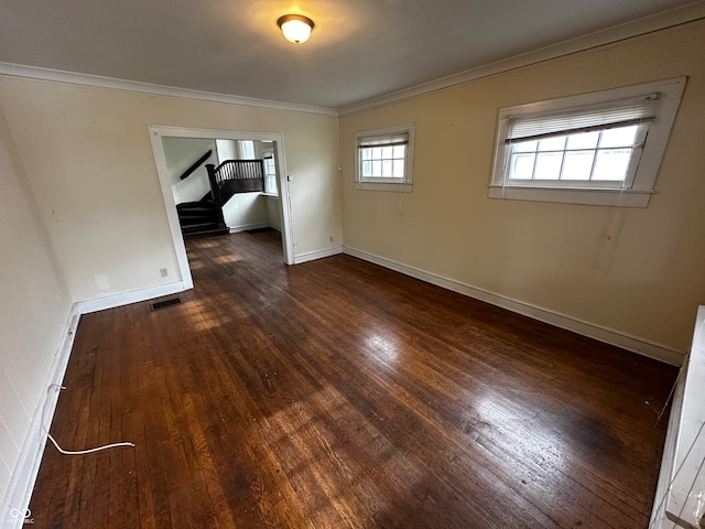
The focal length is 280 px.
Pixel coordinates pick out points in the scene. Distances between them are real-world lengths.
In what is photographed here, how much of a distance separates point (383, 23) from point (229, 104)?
260cm

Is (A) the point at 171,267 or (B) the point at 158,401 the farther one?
(A) the point at 171,267

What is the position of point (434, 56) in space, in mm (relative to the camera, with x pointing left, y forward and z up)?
(-736, 2512, 1861)

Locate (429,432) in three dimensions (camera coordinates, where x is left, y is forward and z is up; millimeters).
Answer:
(-466, 1707, -1023)

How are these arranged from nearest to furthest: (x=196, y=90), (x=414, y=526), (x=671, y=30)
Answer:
(x=414, y=526)
(x=671, y=30)
(x=196, y=90)

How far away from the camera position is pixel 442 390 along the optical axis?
2.03 m

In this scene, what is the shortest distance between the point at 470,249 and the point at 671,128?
1.79 m

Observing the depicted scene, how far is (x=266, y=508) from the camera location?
4.37 ft

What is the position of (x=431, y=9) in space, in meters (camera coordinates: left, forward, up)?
(-0.49, 1.76, 1.60)

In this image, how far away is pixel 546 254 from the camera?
2.72 m

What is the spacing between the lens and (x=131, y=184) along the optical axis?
3254 millimetres

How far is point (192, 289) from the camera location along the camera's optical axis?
3.86 m

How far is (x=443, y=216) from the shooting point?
11.7 ft

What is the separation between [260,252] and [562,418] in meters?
5.02

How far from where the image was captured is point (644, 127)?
6.77 feet

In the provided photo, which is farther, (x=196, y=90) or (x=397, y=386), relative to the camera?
(x=196, y=90)

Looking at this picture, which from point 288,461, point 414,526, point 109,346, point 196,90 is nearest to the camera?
point 414,526

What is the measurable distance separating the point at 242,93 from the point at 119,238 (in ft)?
7.60

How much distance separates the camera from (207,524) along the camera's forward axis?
127cm

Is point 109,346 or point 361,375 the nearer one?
point 361,375

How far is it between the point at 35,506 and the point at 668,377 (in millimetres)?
3970

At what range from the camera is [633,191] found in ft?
7.09

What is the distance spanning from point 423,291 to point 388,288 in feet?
1.52
